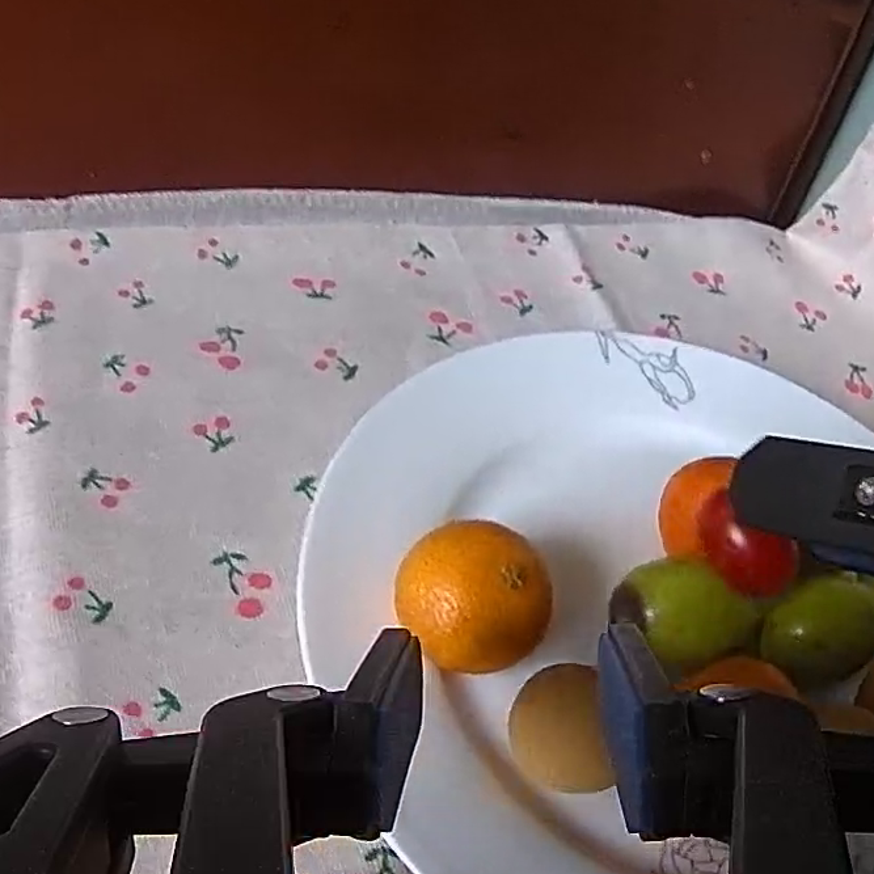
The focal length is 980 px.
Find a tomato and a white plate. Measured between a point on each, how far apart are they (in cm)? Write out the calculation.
Tomato: at (758, 565), depth ≈ 22.0 cm
White plate: at (553, 435), depth ≈ 27.2 cm
Offset in the image plane ≈ 5.4 cm
Depth offset = 27.2 - 22.0 = 5.2 cm
Total distance = √(offset in the image plane² + depth offset²) = √(5.4² + 5.2²) = 7.5 cm
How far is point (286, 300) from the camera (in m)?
0.291
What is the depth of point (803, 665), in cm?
22.0
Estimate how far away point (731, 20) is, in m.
0.326
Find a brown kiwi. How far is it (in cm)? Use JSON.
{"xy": [553, 725], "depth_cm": 19.0}
